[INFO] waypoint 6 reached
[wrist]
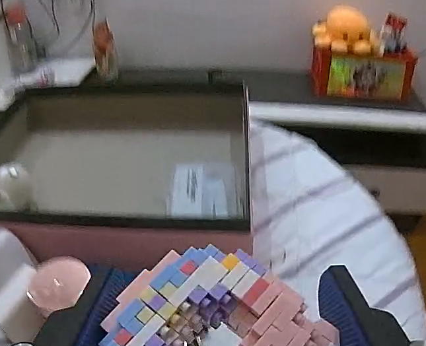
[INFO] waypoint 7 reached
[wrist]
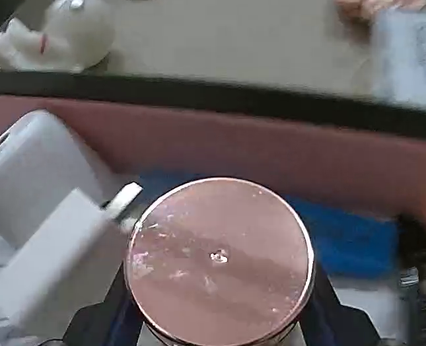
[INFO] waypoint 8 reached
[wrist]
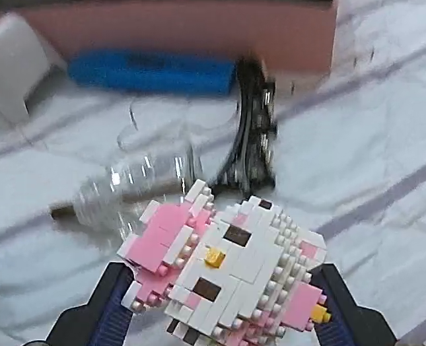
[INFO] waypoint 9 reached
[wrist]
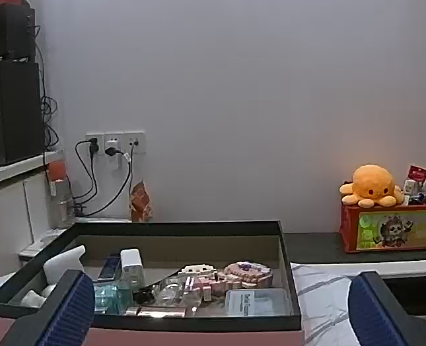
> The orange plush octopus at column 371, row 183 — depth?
about 1.229 m
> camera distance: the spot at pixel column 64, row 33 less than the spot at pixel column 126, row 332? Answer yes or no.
no
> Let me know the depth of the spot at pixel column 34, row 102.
about 1.450 m
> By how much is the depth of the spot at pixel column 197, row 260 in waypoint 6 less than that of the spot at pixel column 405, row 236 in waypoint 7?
0.029 m
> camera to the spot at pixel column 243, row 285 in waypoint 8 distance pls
about 0.095 m
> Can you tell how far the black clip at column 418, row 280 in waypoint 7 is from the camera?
about 0.122 m
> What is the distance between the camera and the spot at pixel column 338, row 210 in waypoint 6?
about 0.357 m
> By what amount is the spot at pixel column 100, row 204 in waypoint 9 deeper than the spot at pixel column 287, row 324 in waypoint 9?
about 1.313 m
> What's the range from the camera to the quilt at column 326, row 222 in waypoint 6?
about 0.347 m
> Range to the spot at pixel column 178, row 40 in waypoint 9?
about 1.435 m
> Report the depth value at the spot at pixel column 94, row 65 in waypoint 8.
about 0.232 m
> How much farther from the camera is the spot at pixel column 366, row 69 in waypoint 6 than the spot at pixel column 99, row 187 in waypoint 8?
1.010 m
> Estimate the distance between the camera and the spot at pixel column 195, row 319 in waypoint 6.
about 0.094 m
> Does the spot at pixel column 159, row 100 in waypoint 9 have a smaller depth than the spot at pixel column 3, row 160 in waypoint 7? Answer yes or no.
no
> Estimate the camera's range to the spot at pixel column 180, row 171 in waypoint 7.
about 0.158 m
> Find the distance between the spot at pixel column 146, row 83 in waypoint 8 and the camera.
about 0.224 m
